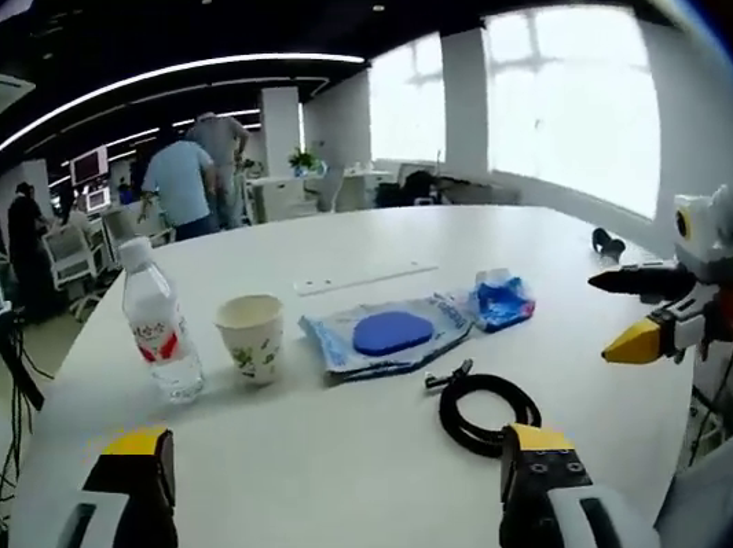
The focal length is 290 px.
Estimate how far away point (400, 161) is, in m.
3.555
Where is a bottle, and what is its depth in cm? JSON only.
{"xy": [157, 324], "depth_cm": 23.0}
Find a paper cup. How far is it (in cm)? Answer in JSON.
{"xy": [249, 345], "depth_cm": 27.3}
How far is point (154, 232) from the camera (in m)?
2.073
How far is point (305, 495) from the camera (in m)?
0.194
